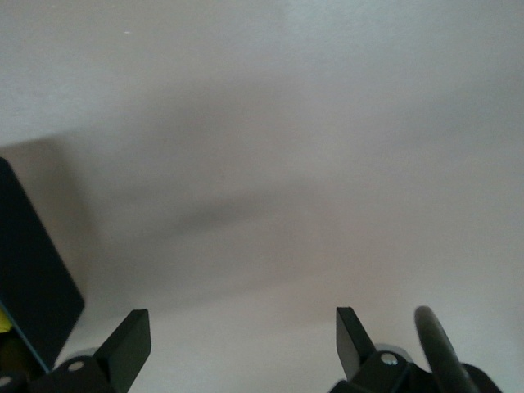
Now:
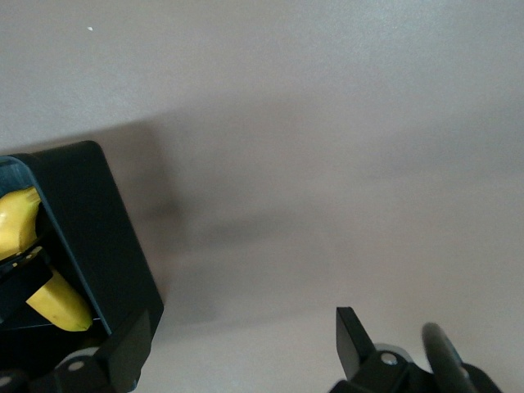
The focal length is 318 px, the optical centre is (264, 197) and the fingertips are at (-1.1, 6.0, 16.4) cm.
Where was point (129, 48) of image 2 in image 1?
[27, 74]
